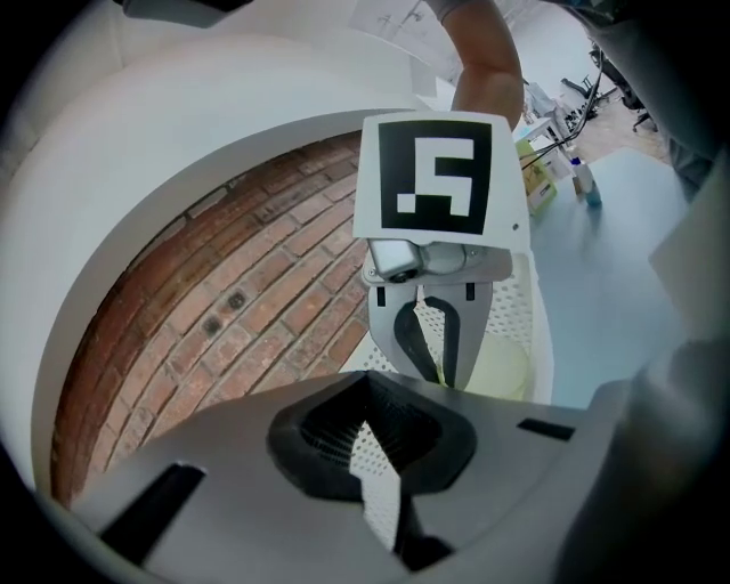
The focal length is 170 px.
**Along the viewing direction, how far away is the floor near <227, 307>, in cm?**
29 centimeters

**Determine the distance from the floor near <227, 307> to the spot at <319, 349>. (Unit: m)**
0.21 meters

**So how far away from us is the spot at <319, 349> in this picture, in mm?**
355 millimeters

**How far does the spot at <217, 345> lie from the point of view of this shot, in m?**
0.27 meters

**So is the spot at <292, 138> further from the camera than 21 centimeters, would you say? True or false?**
true

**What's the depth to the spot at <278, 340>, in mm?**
323 millimeters

